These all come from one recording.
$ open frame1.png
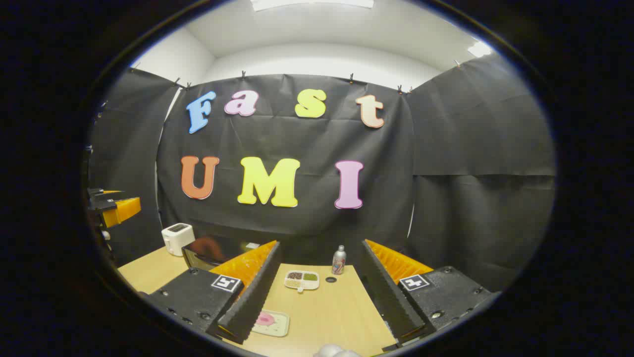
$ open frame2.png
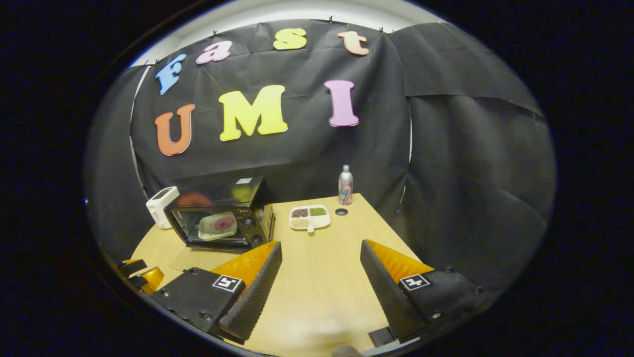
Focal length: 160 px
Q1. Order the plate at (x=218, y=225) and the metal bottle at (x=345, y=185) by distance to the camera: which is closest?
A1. plate

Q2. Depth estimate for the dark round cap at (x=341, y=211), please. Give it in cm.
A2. 64.1

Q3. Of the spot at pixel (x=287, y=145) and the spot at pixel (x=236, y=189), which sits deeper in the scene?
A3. spot at pixel (x=287, y=145)

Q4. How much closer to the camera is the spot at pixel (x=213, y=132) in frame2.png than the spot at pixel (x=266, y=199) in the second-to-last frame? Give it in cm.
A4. 21.1

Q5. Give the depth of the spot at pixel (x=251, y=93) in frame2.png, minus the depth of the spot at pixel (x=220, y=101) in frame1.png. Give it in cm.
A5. -18.0

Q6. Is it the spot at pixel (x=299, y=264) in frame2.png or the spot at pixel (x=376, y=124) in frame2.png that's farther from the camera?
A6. spot at pixel (x=376, y=124) in frame2.png

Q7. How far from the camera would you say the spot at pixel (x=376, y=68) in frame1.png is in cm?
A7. 103.2

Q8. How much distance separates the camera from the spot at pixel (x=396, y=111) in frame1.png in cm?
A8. 93.6

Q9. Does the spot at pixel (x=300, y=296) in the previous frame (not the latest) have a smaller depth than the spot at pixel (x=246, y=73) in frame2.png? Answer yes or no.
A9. Yes.

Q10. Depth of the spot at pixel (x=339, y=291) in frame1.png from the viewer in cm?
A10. 52.0

